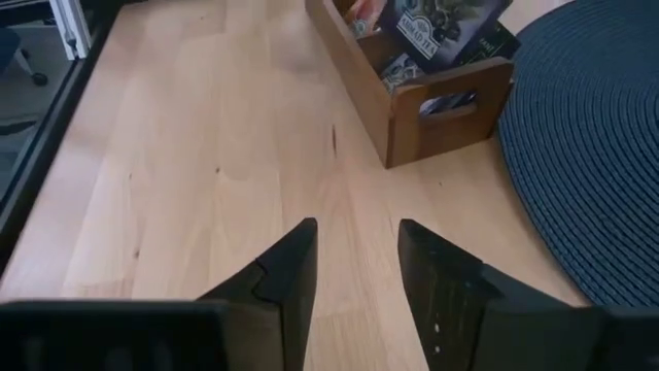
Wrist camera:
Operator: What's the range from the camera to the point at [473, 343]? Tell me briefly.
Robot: About 0.063 m.
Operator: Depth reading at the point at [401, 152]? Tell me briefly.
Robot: Approximately 0.217 m.
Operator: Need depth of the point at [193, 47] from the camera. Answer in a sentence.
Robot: It's roughly 0.346 m from the lens.
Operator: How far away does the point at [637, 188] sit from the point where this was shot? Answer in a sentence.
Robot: The depth is 0.198 m.
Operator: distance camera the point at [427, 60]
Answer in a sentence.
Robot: The camera is 0.226 m from the point at [427, 60].
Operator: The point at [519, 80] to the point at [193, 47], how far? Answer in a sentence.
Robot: The distance is about 0.309 m.
